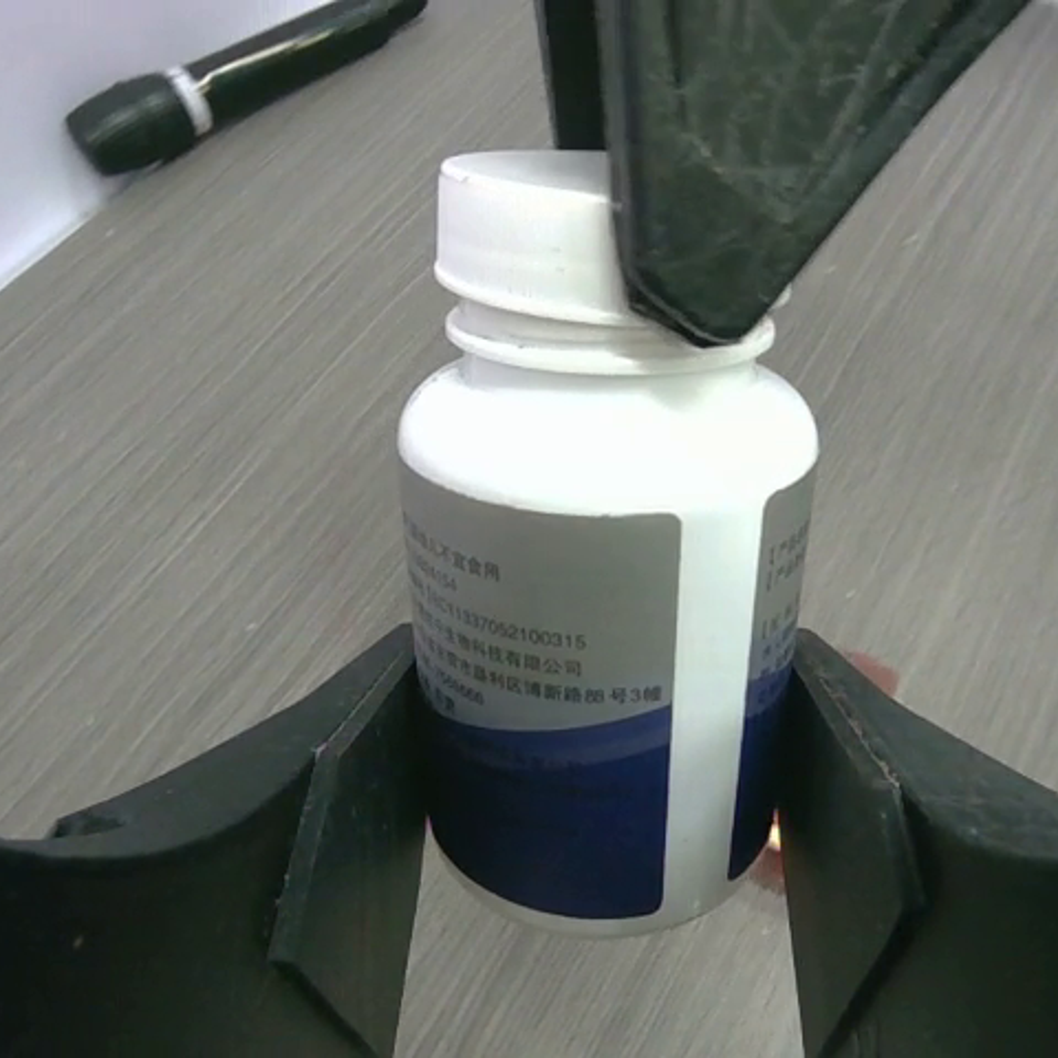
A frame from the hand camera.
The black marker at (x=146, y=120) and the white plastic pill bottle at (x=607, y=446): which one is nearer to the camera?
The white plastic pill bottle, by the look of it.
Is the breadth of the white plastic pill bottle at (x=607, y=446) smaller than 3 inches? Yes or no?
Yes
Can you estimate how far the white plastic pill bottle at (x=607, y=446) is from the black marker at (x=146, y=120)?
My estimate is 56.1 centimetres.
